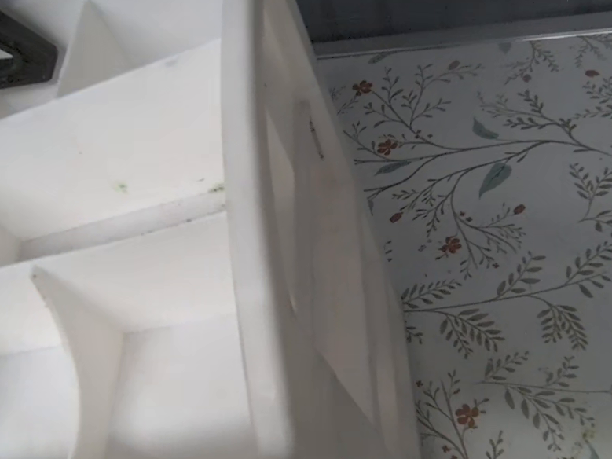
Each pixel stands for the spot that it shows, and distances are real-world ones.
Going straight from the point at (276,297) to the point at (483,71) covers 42 centimetres.
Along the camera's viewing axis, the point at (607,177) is 38 centimetres out.
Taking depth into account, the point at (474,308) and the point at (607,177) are 12 centimetres apart.
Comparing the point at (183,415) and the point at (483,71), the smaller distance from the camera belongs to the point at (183,415).
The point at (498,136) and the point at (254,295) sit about 37 centimetres from each other.
